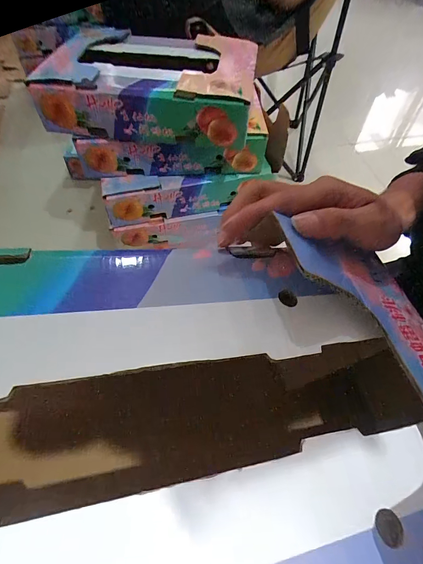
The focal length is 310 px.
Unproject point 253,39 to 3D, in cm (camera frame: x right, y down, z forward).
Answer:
(9.0, -52.1, 67.1)

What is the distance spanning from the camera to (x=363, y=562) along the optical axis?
0.457ft

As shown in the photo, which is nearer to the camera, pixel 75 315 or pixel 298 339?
pixel 75 315

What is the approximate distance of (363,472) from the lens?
0.531 feet

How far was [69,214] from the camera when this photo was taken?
1040 millimetres

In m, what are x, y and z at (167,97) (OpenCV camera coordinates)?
(-0.077, -0.320, 0.541)

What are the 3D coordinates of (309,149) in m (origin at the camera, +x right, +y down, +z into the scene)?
(0.354, -0.479, 1.131)

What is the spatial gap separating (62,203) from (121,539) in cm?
111.4

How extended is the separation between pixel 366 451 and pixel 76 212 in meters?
1.07

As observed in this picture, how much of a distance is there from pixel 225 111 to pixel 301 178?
74.1cm

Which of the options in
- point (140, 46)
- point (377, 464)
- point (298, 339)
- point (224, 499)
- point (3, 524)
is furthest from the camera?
point (140, 46)

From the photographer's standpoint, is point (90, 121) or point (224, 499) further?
point (90, 121)

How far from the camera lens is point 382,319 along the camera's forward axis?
214 mm

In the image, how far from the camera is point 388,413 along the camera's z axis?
0.18m

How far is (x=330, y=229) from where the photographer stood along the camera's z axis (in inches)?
8.95

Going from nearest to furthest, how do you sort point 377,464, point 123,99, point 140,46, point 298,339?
point 377,464
point 298,339
point 123,99
point 140,46

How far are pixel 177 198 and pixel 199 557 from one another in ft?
2.22

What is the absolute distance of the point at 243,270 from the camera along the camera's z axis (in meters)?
0.23

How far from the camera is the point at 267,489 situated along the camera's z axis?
0.15 metres

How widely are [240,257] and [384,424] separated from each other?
5.52 inches

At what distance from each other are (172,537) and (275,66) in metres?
1.05

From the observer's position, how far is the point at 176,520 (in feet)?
0.42

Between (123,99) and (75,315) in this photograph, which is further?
(123,99)
